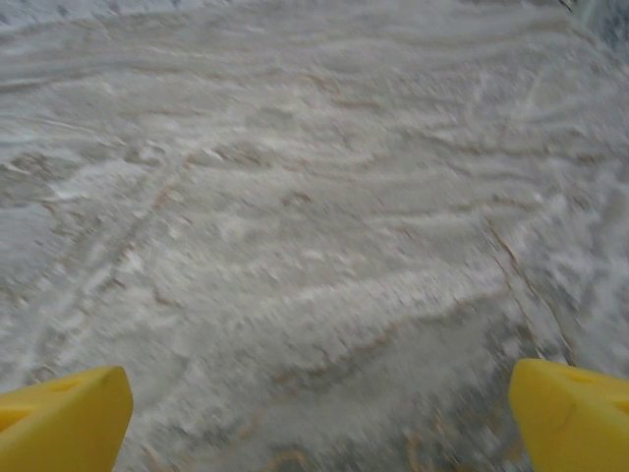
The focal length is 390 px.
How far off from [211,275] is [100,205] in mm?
85

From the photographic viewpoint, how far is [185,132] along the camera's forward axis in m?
0.24

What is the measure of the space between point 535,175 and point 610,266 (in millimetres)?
58

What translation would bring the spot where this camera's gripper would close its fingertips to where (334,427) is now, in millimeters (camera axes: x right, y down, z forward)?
(5, 31, 40)

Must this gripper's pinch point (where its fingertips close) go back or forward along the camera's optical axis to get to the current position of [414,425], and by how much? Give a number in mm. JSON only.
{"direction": "forward", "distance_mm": 38}

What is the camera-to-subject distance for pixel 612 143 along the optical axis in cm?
20.8

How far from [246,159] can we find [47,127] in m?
0.14

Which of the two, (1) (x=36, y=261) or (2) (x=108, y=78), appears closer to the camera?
(1) (x=36, y=261)

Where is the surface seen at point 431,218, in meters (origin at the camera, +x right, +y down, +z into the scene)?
(0.056, -0.008, 0.185)

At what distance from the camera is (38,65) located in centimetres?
30.0

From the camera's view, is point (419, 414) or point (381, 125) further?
point (381, 125)

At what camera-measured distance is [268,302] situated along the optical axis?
0.17m

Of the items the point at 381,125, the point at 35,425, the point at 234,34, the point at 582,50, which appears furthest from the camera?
the point at 234,34

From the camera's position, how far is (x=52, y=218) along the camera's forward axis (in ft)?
0.68

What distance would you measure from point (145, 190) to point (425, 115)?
16.9 centimetres

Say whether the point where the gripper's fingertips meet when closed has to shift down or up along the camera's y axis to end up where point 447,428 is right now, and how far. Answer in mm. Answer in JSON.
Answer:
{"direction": "down", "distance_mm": 30}

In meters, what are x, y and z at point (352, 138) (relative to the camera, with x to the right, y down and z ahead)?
(0.021, -0.057, 0.224)

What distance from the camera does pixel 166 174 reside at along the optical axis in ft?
0.71

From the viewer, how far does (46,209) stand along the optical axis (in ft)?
0.69

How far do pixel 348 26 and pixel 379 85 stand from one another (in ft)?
0.28

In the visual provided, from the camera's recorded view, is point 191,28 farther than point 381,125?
Yes

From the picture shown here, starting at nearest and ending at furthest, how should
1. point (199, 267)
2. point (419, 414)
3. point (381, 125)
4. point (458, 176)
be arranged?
point (419, 414)
point (199, 267)
point (458, 176)
point (381, 125)

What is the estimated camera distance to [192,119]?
245mm

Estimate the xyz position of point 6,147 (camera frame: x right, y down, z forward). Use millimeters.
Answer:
(-197, -56, 241)

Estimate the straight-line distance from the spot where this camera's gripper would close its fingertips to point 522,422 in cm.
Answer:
4.9

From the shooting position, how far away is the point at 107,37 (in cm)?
32.2

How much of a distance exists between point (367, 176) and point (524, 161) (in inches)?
3.34
